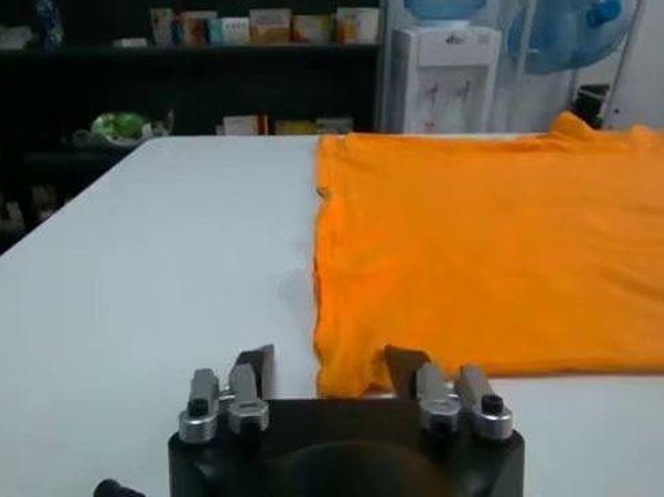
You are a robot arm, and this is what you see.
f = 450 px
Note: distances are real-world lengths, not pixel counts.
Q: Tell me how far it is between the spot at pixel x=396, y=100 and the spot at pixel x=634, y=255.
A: 135.9 centimetres.
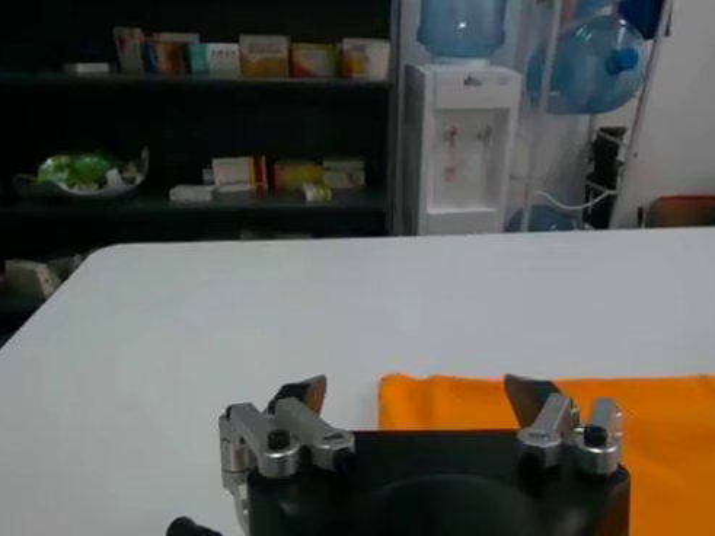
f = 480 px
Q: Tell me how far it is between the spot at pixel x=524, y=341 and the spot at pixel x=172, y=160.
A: 163.4 centimetres.
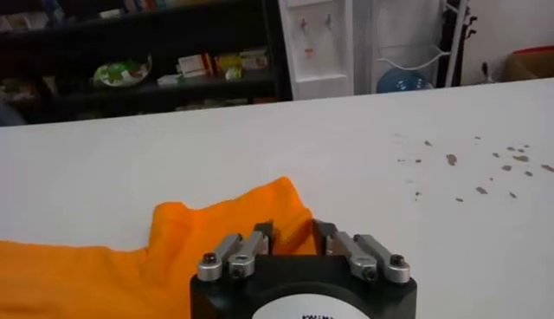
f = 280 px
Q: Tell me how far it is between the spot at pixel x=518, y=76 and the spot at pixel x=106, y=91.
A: 226.6 centimetres.
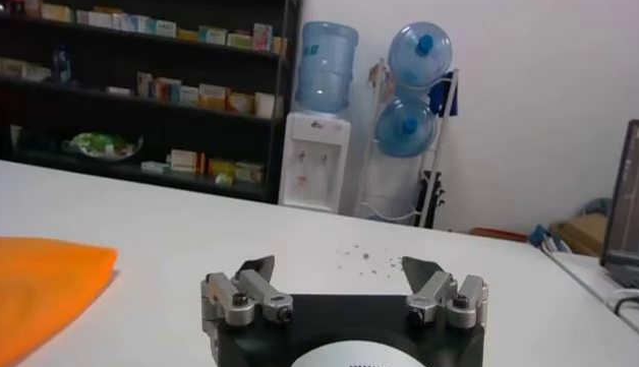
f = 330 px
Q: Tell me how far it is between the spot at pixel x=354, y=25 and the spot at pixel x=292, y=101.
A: 50.9 centimetres.
